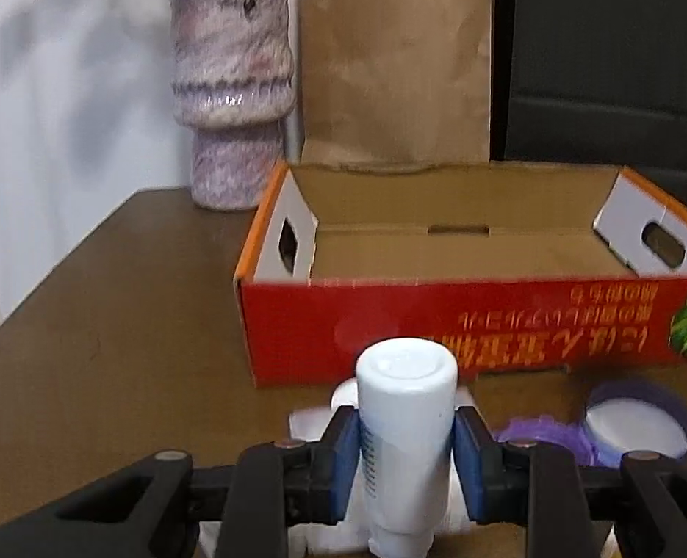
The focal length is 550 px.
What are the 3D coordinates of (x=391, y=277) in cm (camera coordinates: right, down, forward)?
(3.8, -0.1, 43.3)

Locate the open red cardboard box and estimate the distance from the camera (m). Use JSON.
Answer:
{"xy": [471, 339], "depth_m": 0.296}

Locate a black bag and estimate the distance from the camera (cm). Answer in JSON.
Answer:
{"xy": [614, 45], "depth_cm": 46.3}

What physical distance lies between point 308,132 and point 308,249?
201 millimetres

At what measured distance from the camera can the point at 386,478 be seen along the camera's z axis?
0.474 ft

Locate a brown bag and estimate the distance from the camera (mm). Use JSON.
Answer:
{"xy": [397, 60], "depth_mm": 531}

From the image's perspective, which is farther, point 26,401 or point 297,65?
point 297,65

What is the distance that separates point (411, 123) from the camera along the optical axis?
54.9 cm

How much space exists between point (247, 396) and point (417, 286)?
0.384 feet

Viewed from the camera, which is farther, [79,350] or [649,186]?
[649,186]

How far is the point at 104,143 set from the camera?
0.664 metres

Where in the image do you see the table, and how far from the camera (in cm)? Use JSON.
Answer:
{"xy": [103, 310], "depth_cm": 39.9}

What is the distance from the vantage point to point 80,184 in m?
0.694

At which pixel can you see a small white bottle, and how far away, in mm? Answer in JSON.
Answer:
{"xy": [406, 442], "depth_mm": 138}

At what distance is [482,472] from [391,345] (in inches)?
2.08

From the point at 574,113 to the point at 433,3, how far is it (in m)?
0.183

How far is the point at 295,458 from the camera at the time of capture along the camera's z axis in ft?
0.356

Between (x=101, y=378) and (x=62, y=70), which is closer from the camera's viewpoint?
(x=101, y=378)

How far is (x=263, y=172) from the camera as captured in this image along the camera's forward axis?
567 mm

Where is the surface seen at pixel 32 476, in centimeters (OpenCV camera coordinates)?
(-17.1, 10.4, 24.8)

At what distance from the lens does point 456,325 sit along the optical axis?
0.291 m

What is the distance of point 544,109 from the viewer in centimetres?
49.8
